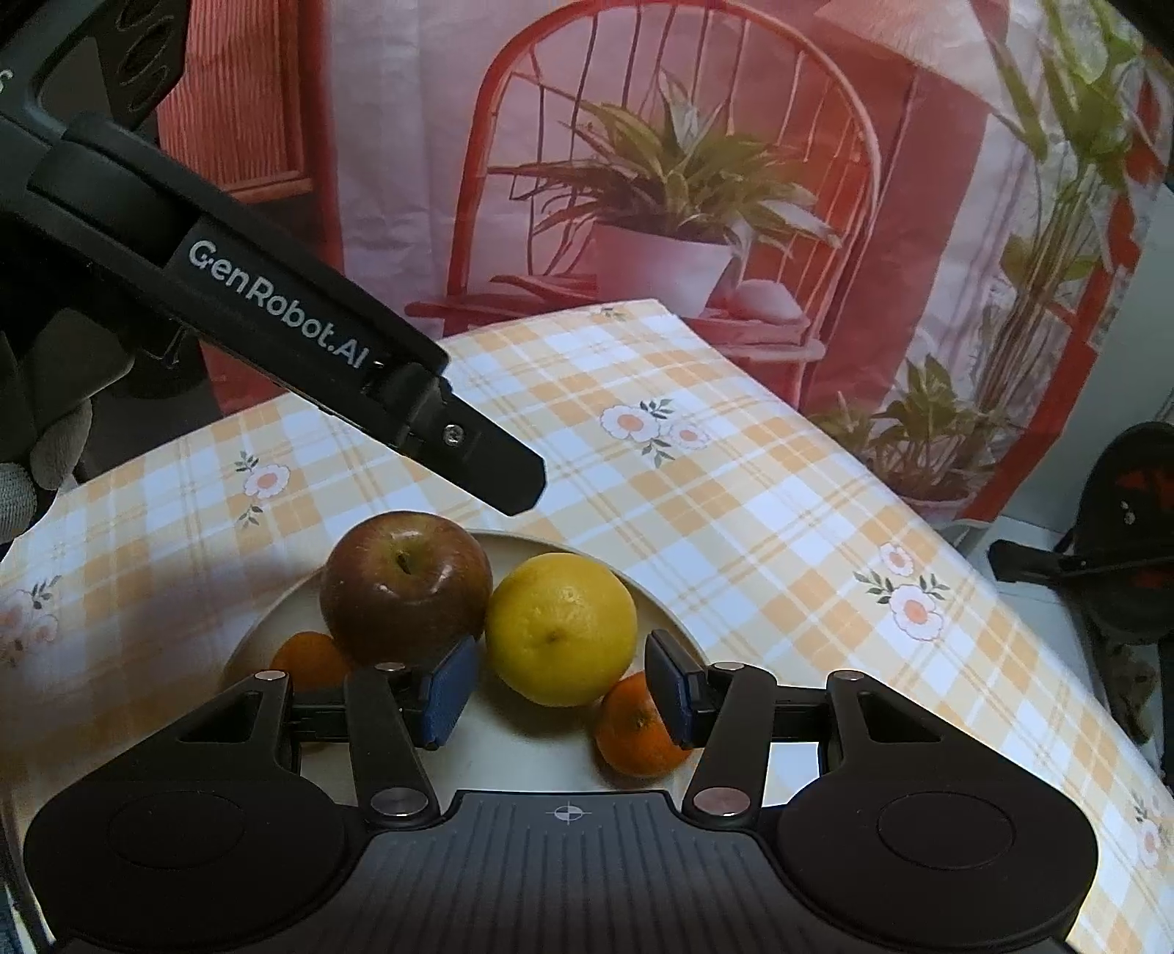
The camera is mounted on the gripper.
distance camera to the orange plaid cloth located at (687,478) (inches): 12.6
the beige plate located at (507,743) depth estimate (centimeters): 19.8
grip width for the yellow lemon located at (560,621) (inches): 2.1
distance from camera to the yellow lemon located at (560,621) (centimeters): 17.6
